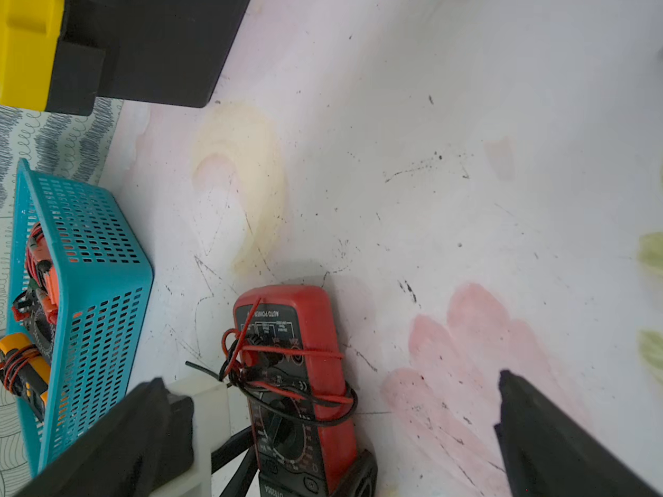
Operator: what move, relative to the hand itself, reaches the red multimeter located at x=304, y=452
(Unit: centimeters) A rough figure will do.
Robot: Left 1 centimetre, down 15 centimetres, forward 7 centimetres.
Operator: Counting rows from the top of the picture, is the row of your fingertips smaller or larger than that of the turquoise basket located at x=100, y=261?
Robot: The row number is larger for the fingertips.
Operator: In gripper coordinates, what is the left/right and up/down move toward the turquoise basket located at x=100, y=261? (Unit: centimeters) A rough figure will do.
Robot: You'd move 26 centimetres left and 15 centimetres down.
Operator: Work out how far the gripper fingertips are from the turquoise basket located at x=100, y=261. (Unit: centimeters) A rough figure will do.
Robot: 40 centimetres.
